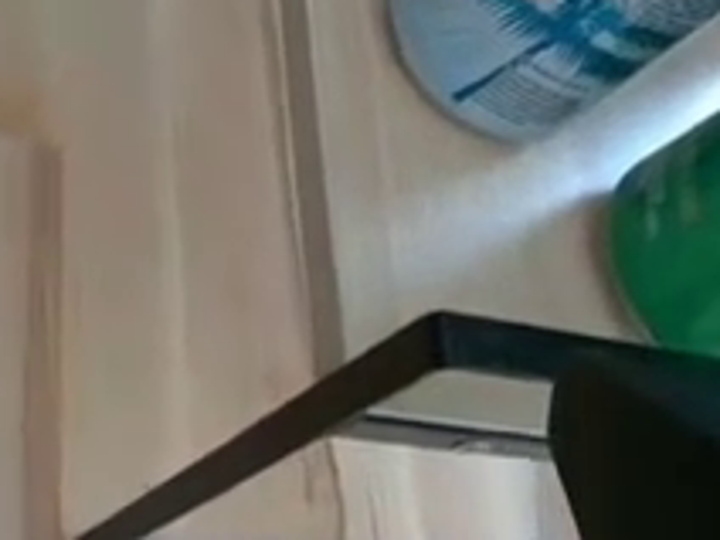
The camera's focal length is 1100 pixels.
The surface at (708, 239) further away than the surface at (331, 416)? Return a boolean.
True

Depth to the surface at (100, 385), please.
349 mm

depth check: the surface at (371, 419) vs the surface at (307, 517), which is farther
The surface at (307, 517)

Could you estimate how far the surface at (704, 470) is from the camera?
90 mm

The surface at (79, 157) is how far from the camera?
378 mm

